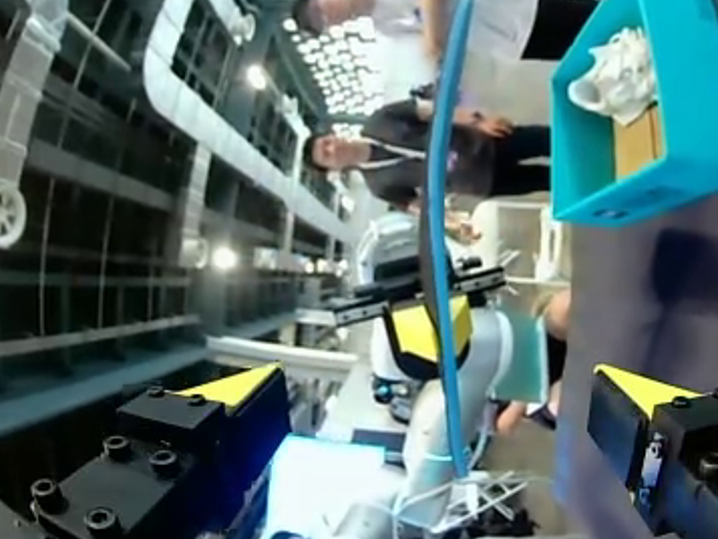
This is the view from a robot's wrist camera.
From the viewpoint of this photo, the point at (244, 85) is 6.34 m away.
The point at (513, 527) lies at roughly 2.93 m from the camera.
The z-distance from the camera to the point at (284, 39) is 6.72 m.
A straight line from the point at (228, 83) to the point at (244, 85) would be 0.30 m long.
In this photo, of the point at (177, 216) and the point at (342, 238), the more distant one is the point at (342, 238).
